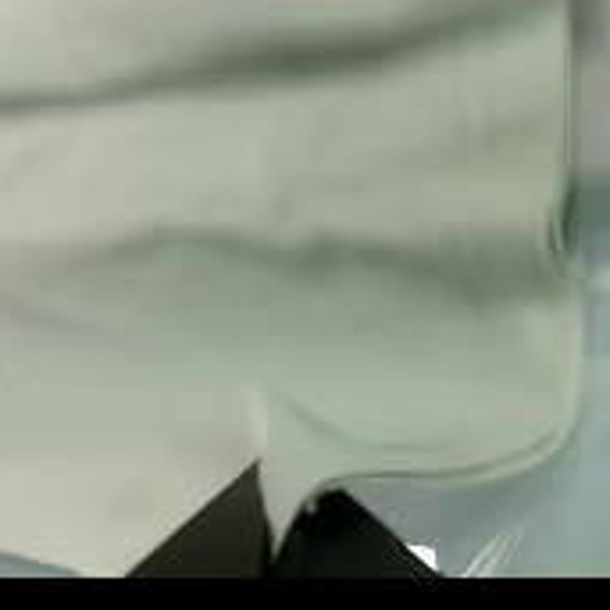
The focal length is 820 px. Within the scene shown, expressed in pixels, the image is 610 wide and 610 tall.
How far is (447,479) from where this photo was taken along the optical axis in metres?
0.230

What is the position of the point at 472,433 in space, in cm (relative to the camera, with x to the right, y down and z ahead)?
(4.5, 3.5, 22.1)

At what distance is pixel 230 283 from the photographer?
253 mm

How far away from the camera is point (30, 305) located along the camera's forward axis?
31.5cm

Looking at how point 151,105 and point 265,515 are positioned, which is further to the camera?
point 151,105

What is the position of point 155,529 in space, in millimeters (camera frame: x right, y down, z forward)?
(-59, 89, 320)

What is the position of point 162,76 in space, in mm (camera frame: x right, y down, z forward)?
(-42, -67, 241)

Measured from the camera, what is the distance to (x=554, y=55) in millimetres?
177

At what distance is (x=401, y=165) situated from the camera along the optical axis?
20.6 cm

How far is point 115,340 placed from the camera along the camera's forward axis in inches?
11.58

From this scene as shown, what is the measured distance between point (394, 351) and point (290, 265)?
3.9cm

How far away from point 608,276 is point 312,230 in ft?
0.260

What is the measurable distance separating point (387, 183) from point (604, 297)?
59mm

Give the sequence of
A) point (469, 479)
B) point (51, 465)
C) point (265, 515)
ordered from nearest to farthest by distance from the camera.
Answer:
point (265, 515) → point (469, 479) → point (51, 465)

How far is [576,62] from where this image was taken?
0.175m

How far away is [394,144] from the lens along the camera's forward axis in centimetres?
20.5

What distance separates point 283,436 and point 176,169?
91 millimetres

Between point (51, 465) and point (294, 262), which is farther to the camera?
point (51, 465)

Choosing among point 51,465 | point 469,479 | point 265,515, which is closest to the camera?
point 265,515

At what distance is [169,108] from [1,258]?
113 mm

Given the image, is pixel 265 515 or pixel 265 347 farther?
pixel 265 347

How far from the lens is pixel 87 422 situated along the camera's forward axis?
0.322m

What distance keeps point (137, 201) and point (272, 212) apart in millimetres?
55
